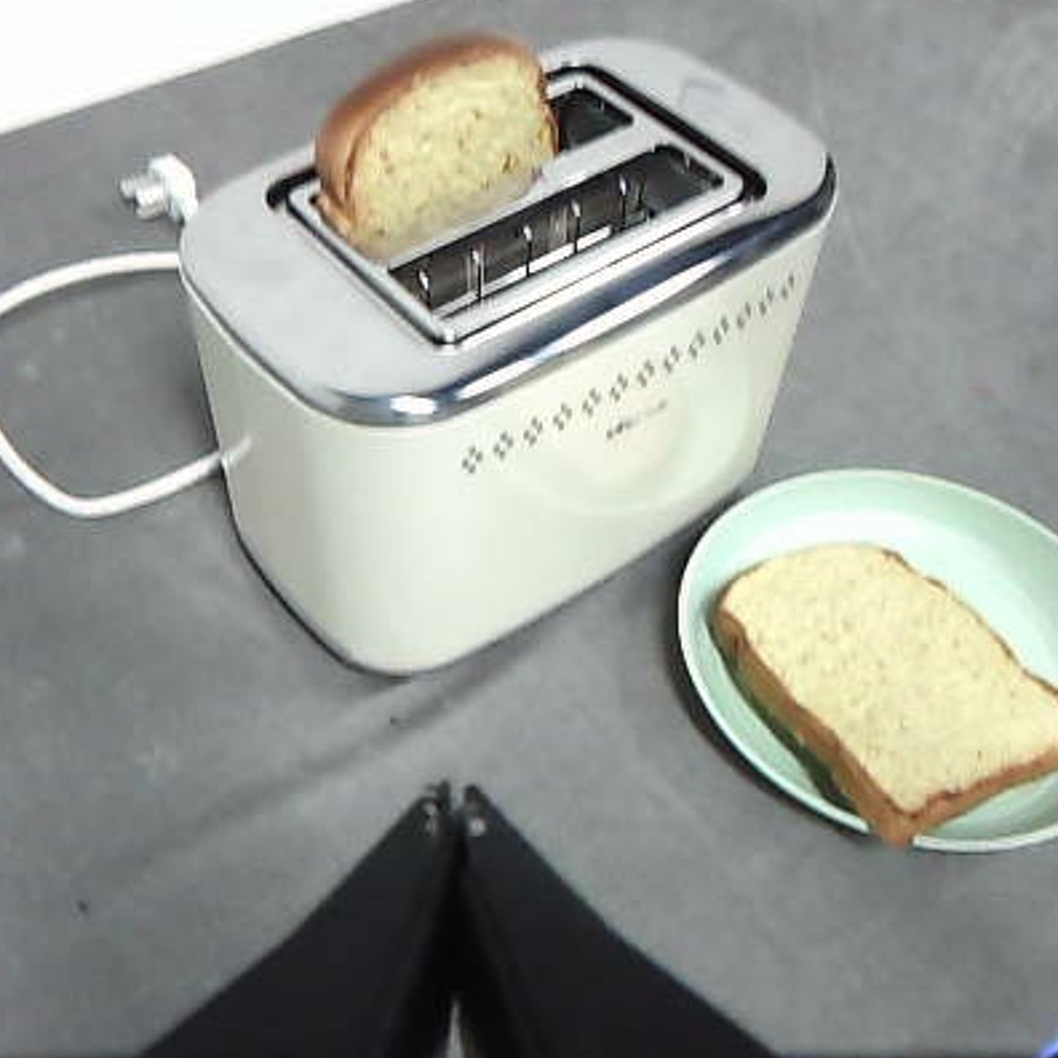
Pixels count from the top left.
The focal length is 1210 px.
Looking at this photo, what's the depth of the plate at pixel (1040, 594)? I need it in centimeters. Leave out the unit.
57

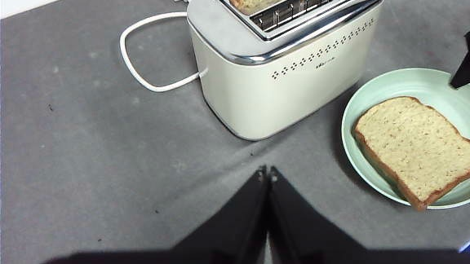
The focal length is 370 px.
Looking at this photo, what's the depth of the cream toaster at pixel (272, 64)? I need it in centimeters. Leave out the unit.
41

